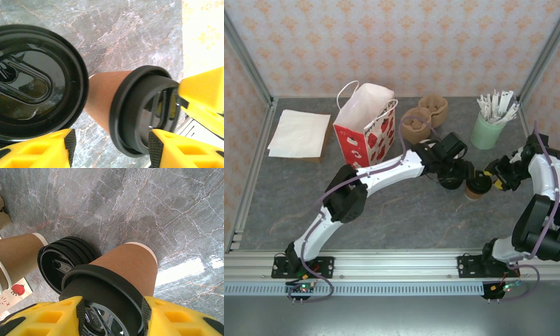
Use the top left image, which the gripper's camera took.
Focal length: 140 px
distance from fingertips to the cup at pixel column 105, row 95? My estimate: 4.3 centimeters.
